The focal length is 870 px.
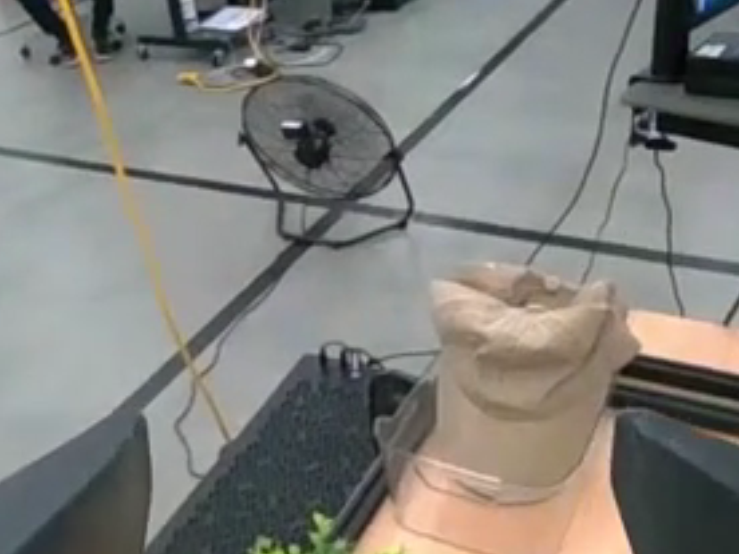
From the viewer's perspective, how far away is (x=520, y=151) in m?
3.651

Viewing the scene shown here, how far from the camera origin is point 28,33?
5.695m

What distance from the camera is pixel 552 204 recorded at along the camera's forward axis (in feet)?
10.566

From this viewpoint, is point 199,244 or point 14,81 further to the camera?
point 14,81

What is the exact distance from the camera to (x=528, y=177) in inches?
135.47

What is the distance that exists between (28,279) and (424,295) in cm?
141.8

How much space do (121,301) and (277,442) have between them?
1.696m

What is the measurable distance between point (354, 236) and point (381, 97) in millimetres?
1372

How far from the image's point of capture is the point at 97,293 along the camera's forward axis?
2.906 m

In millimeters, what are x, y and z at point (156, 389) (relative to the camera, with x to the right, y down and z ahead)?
(-609, 319, 2416)

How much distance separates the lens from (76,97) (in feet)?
15.443

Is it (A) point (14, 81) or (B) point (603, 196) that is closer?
(B) point (603, 196)

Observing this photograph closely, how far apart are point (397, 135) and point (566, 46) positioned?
1427mm

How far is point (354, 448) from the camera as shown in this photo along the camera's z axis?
1.277m

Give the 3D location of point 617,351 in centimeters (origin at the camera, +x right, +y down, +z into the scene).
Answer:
(21.3, 6.5, 77.5)

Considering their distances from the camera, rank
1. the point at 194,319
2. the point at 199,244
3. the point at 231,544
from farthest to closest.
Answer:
1. the point at 199,244
2. the point at 194,319
3. the point at 231,544

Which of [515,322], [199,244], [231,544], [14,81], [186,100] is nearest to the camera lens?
[515,322]

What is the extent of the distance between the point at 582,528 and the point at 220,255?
242.1cm

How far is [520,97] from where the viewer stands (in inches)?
165.37

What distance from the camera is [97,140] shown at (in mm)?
4137

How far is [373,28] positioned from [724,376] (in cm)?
472.1

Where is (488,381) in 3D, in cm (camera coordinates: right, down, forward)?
(9.8, 8.8, 73.9)

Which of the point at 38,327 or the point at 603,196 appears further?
the point at 603,196
